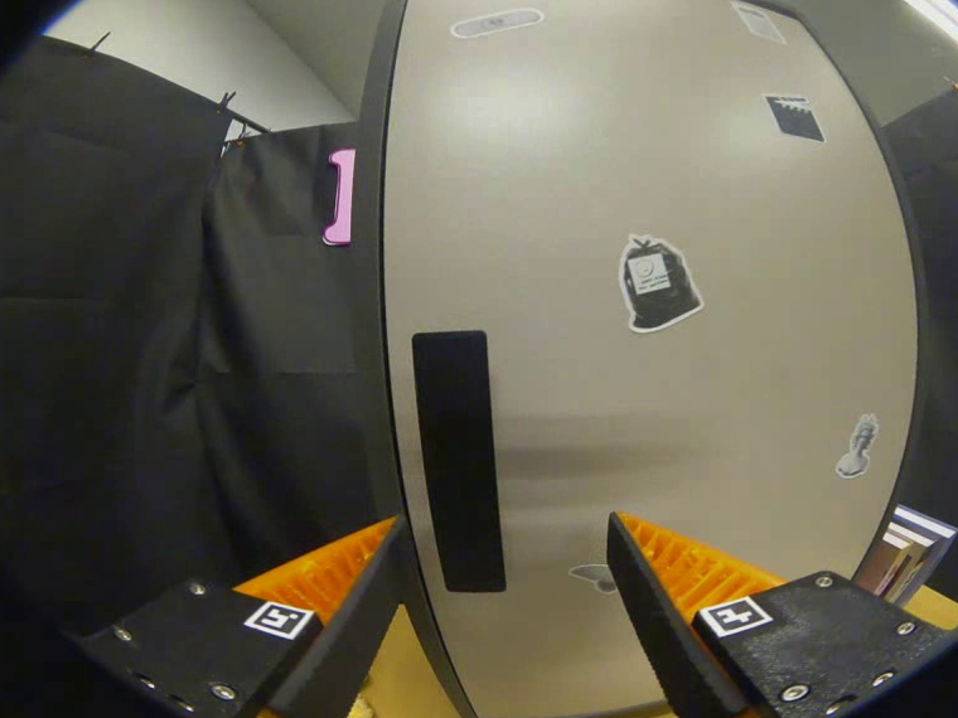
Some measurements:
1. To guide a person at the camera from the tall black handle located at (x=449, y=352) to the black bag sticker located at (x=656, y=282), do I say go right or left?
right
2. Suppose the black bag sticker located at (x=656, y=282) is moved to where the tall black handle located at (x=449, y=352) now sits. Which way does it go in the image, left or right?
left
